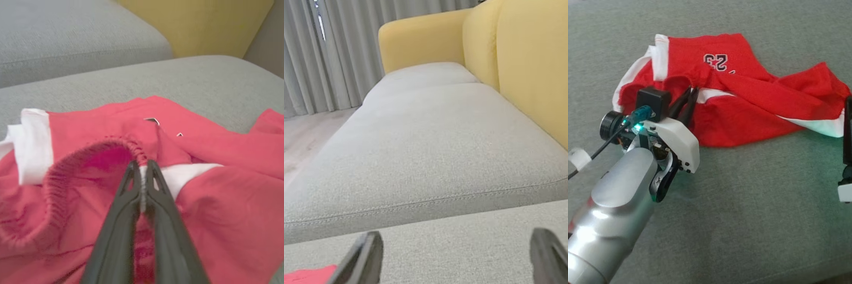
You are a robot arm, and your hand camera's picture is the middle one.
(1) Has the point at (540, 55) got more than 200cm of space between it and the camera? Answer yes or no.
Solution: no
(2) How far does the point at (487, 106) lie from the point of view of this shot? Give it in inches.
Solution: roughly 40.3in
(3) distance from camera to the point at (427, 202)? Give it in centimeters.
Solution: roughly 57.4cm
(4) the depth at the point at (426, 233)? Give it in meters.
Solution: roughly 0.388m
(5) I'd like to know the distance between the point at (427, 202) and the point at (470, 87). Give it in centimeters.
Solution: roughly 87.8cm
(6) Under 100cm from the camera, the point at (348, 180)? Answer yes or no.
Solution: yes
